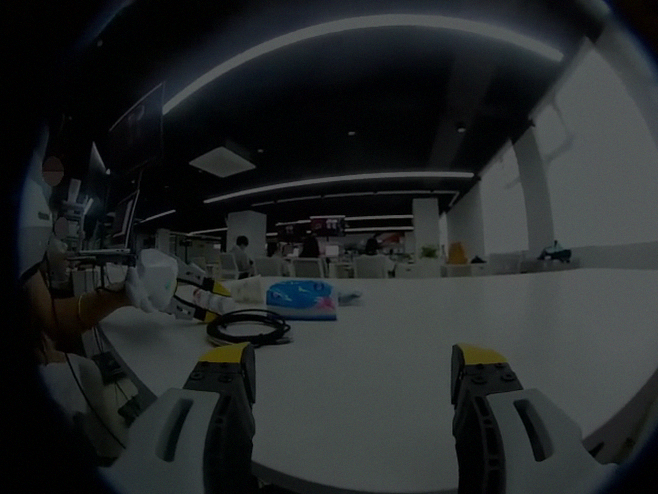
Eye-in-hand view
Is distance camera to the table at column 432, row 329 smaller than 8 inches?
No

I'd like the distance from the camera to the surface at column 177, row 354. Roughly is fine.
Roughly 7 inches

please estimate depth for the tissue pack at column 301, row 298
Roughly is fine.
Roughly 16 inches

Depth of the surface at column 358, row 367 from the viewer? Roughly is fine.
Roughly 8 inches

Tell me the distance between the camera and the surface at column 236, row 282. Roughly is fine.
Roughly 20 inches

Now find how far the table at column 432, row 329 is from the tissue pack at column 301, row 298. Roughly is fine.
Roughly 9 inches

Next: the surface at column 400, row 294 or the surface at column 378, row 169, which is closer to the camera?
The surface at column 400, row 294

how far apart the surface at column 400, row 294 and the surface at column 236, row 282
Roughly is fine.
Roughly 19 inches

